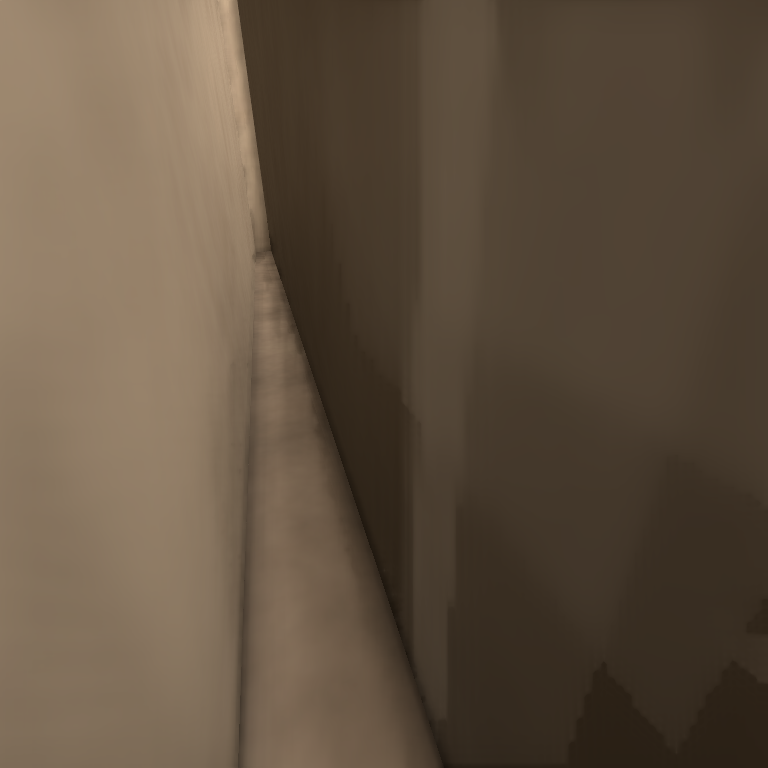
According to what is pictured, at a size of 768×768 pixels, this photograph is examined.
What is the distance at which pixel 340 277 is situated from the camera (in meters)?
0.427

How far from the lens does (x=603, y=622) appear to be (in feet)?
0.359

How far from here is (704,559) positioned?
79 mm

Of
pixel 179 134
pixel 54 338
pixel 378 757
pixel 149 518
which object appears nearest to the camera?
pixel 54 338

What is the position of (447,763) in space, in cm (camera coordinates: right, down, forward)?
(4.6, 27.7, 28.4)

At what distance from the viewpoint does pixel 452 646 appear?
0.778 feet

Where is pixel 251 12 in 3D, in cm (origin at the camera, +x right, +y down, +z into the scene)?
(-47.2, -132.3, 138.9)

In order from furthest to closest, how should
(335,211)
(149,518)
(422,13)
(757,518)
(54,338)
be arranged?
(335,211) → (149,518) → (422,13) → (54,338) → (757,518)

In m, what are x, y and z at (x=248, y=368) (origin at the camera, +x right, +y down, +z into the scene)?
(-0.325, -0.037, 0.934)

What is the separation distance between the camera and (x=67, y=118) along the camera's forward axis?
6.62 inches

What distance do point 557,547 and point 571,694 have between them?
0.165 ft

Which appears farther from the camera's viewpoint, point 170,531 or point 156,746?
point 170,531

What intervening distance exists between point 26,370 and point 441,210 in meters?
0.160

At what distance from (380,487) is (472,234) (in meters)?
0.280

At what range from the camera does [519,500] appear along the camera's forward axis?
0.142m

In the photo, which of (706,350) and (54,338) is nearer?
(706,350)

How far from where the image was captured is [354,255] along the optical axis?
34.6 centimetres

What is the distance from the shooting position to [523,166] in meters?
0.115

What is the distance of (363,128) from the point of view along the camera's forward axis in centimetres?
26.6

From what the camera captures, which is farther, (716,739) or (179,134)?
(179,134)

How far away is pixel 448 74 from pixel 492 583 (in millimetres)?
209

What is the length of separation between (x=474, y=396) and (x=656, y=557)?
0.283ft

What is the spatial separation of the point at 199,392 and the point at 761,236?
37.0 cm
